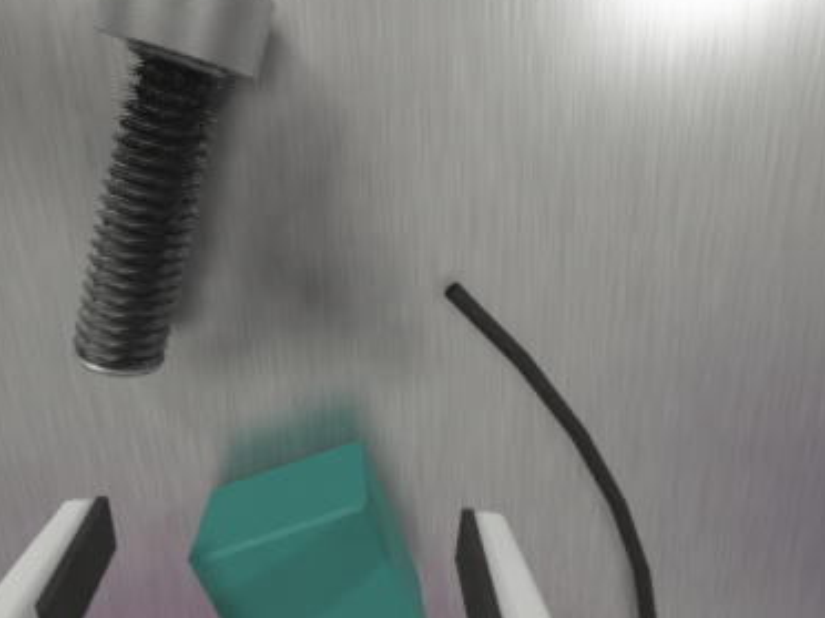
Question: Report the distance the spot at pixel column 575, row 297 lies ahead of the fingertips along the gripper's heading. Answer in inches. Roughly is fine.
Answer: 2 inches

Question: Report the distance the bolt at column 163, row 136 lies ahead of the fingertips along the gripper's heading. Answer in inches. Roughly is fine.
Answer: 1 inch

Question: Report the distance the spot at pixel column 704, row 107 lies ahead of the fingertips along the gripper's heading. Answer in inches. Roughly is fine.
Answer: 2 inches

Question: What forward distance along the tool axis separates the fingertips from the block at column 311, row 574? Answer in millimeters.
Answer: 12 millimeters

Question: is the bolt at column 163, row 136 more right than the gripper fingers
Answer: no

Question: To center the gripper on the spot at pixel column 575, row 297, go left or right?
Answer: right

